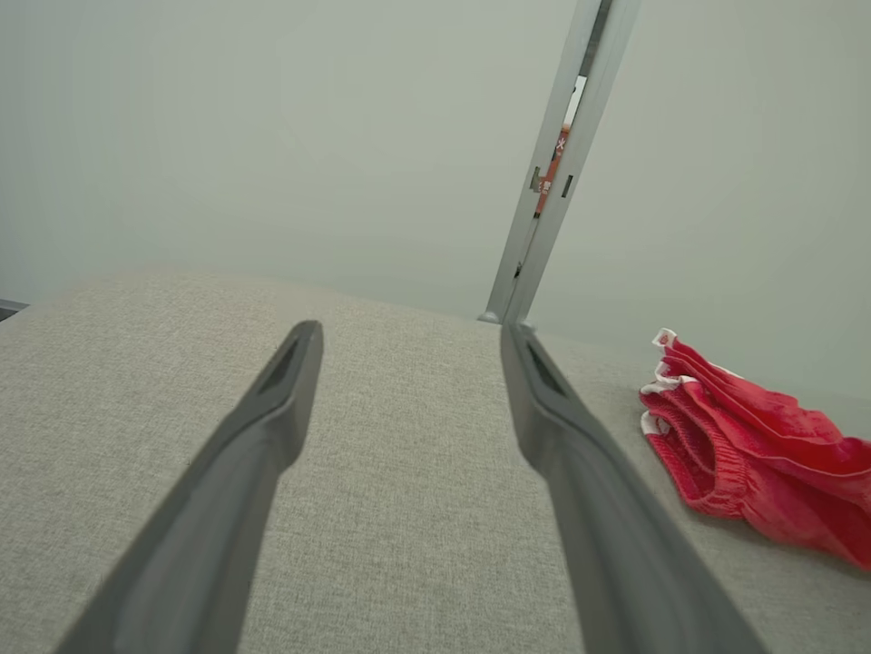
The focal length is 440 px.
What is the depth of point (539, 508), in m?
0.26
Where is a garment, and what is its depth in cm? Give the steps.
Position in the image: (766, 466)
Edge pixels: (772, 538), (834, 425)
Apparent span = √((834 − 772)² + (538 − 425)²) = 129 px
Actual span ≈ 7.7 cm
Distance = focal length × actual span / apparent span = 440 × 7.7 / 129 = 26.3 cm
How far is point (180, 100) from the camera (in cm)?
68.8
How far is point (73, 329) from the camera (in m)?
0.35
